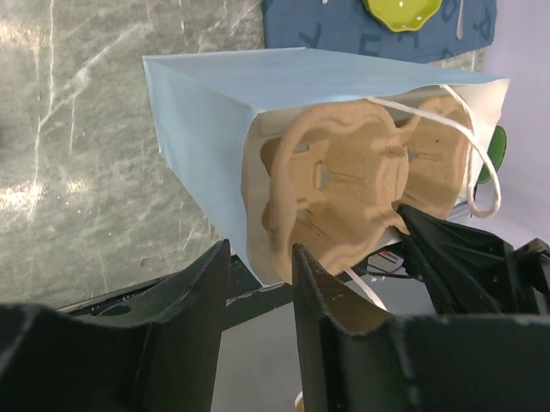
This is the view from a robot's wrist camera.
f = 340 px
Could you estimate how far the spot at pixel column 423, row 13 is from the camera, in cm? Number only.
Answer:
52.6
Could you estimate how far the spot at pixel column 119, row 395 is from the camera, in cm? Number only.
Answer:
5.3
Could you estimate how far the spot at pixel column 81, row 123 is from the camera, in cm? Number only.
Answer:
35.9
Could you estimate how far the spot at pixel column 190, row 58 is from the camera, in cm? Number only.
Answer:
34.2
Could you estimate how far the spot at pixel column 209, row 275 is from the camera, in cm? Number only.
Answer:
10.3
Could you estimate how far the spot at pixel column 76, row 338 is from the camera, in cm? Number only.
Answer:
4.1
